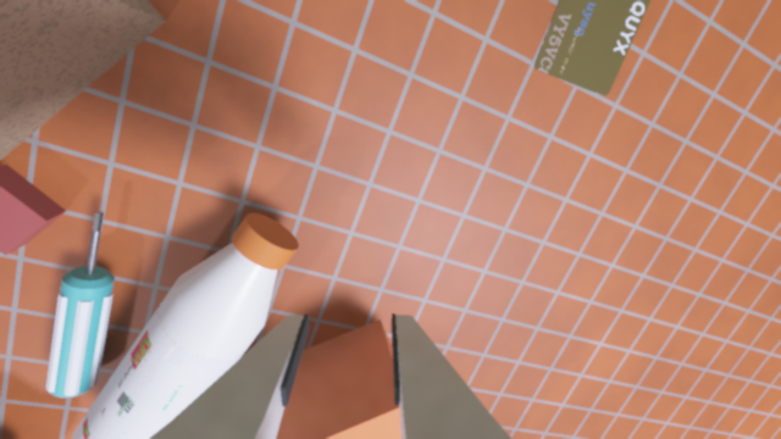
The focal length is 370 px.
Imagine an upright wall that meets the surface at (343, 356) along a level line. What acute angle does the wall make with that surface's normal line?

90°

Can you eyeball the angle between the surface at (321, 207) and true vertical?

90°

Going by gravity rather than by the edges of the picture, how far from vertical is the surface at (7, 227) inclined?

90°

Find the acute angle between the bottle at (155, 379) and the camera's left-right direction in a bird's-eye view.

52°

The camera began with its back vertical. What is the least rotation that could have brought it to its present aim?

67°

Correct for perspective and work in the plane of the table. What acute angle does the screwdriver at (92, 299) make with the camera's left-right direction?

69°

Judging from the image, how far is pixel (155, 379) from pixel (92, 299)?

5.4 centimeters

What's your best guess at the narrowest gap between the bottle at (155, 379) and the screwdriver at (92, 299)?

0.7 centimeters

